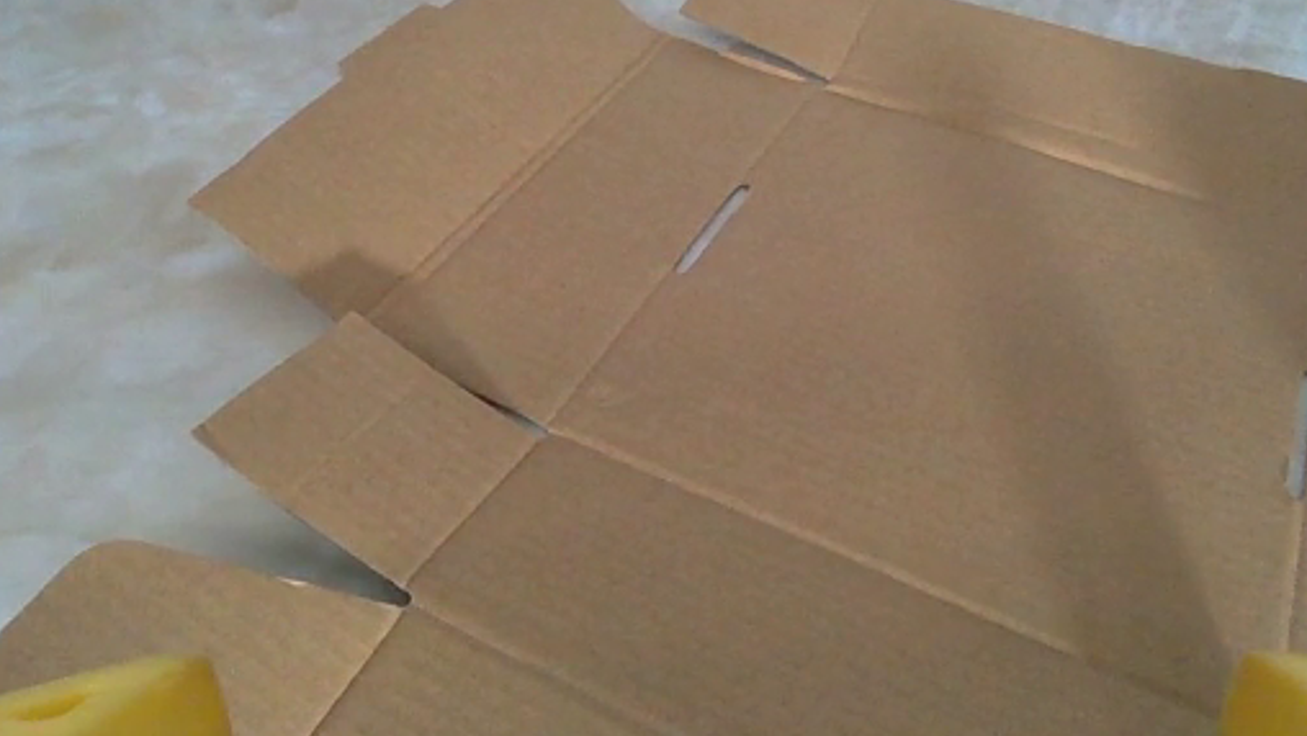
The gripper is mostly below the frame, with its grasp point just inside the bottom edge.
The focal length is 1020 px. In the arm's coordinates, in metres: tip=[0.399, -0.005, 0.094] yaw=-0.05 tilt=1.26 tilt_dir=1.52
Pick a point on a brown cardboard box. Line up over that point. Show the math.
Brown cardboard box: pixel (863, 595)
Where the gripper would land: below the picture
Offset right in the picture ≈ 0.026 m
Offset up in the picture ≈ 0.059 m
Picture right, in the arm's axes = (cos(yaw), sin(yaw)) = (cos(-0.05), sin(-0.05)) = (0.999, -0.050)
Picture up, in the arm's axes = (-sin(yaw), cos(yaw)) = (0.050, 0.999)
Move = offset right * picture right + offset up * picture up = 0.026 * (0.999, -0.050) + 0.059 * (0.050, 0.999) = (0.029, 0.058) m
New position = tip + move = (0.399, -0.005) + (0.029, 0.058) = (0.428, 0.053) m
Distance to move = sqrt(0.029^2 + 0.058^2) = 0.065 m
Lined up already (within 0.02 m)? 0.065 >= 0.02, so no
